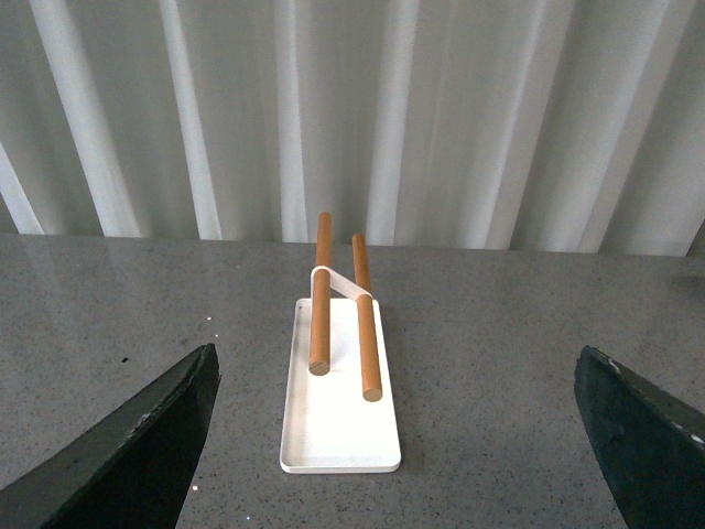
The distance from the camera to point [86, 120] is 0.618 m.
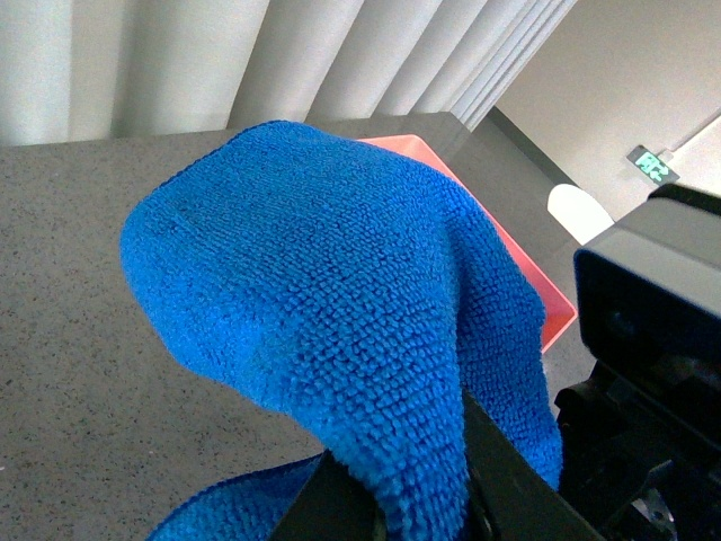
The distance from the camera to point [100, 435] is 0.317 m.
